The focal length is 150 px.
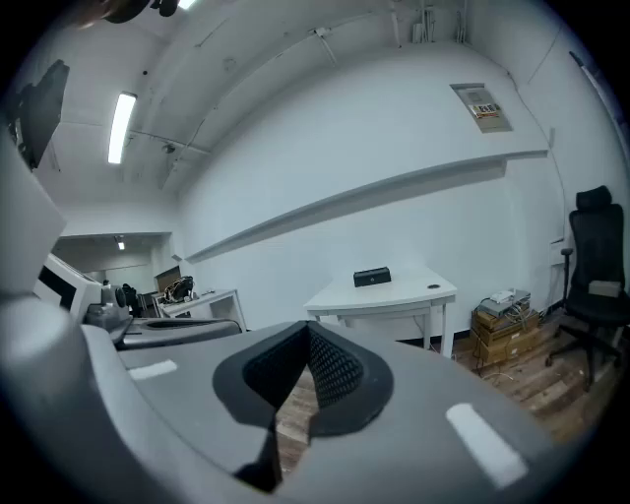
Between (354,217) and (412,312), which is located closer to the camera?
(412,312)

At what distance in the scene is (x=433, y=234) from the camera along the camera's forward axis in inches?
41.17

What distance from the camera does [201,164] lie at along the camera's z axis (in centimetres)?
226.8

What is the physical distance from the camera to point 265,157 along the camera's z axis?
1.545 m

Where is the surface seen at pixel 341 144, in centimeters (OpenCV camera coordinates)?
(25.7, -93.6, 116.7)

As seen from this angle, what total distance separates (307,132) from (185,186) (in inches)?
123.85

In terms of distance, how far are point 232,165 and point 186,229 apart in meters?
1.945

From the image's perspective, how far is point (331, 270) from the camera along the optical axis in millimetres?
1467

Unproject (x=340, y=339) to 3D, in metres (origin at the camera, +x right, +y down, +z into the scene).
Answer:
(0.016, 0.051, 0.075)

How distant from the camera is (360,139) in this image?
108.8cm

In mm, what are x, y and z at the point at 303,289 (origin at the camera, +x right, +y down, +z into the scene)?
(-99, 466, 1623)

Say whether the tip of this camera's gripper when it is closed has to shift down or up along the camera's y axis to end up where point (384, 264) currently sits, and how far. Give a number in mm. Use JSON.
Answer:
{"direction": "down", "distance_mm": 90}

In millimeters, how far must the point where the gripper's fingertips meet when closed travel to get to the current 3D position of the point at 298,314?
1741

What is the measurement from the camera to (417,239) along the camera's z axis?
110.8 centimetres

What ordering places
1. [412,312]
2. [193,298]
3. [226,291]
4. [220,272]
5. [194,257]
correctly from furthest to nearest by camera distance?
[194,257], [220,272], [226,291], [193,298], [412,312]

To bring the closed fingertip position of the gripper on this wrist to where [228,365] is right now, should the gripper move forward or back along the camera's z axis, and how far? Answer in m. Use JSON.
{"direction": "back", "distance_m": 0.060}

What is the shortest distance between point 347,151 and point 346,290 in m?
1.158

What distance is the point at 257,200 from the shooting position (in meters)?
1.623

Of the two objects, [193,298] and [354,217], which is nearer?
[354,217]

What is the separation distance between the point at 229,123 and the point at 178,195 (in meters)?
2.464

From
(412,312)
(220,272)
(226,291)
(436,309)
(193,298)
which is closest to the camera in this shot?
(412,312)

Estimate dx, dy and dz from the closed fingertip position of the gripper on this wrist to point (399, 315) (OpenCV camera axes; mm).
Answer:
(471, 308, 585)

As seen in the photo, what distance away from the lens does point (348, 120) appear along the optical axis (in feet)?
3.635

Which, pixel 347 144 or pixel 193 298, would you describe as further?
pixel 193 298

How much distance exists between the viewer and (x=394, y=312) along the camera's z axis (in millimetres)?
697

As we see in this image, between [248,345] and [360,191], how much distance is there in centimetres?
140.5

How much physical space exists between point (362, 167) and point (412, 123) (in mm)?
611
